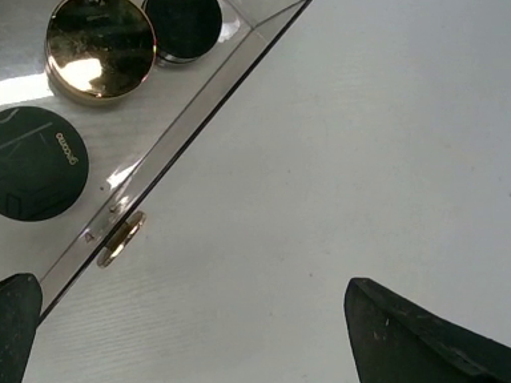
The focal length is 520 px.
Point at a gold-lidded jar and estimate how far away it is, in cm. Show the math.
Location: (100, 44)
Edges: (45, 47), (156, 47)
Size in the image = 156 - 45 = 111 px
Physical size ~ 5.5 cm
Distance from the camera = focal length * physical size / size in the image = 520 * 5.5 / 111 = 25.8 cm
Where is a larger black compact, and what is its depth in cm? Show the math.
Location: (25, 164)
Edges: (28, 107), (28, 221)
Size in the image = 221 - 107 = 114 px
Physical size ~ 6.1 cm
Distance from the camera = focal length * physical size / size in the image = 520 * 6.1 / 114 = 27.8 cm
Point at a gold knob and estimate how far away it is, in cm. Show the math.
Location: (123, 236)
Edges: (98, 266), (143, 213)
Size in the image = sqrt((143 - 98)**2 + (266 - 213)**2) = 70 px
Physical size ~ 3.7 cm
Distance from the camera = focal length * physical size / size in the image = 520 * 3.7 / 70 = 27.5 cm
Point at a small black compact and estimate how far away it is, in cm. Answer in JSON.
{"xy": [184, 20], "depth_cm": 28.7}
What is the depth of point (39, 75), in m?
0.302
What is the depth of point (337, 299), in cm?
37.3
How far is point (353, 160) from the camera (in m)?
0.367
